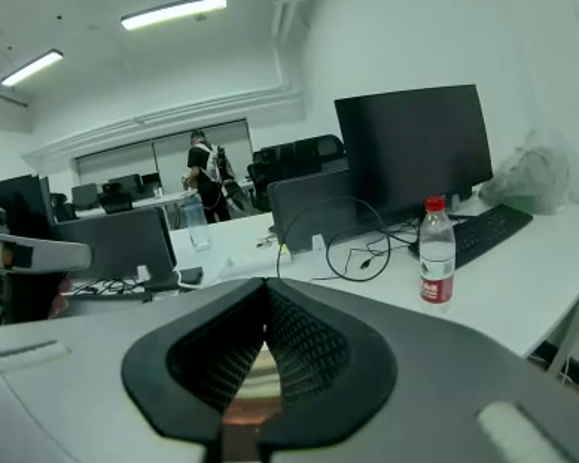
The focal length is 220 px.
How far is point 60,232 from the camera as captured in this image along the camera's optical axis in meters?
0.623

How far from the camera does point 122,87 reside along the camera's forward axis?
2557 mm

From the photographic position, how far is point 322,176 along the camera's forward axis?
0.691 meters

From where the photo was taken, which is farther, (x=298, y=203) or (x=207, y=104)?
(x=207, y=104)

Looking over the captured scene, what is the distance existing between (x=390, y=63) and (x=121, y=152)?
14.162 feet

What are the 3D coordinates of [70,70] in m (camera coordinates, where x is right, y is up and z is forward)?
(-3.746, 2.468, 2.084)

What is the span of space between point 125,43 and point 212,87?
5.190ft

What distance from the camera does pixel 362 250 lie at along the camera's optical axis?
71.1 cm

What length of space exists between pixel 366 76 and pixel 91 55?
404.4 centimetres

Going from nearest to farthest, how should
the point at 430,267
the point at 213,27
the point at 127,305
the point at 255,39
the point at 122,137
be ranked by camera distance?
the point at 430,267 < the point at 127,305 < the point at 213,27 < the point at 255,39 < the point at 122,137

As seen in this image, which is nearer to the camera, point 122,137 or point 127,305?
point 127,305

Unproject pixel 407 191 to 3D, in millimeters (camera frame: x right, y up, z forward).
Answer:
(355, 106, 637)

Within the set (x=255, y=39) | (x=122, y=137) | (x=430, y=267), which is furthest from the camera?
(x=122, y=137)

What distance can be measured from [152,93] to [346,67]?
3003mm

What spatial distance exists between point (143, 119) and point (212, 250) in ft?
9.907

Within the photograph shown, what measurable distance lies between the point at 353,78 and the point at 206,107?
218.8 centimetres

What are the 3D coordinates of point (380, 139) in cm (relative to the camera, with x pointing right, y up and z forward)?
(26.2, 24.7, 57.7)

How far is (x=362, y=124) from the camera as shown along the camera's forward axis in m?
0.556

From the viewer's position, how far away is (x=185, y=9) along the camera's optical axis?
1372 millimetres

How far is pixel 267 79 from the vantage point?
2.942m

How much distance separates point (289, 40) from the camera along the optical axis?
274.2cm

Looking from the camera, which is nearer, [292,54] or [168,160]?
[292,54]

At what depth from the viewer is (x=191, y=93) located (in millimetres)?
2826
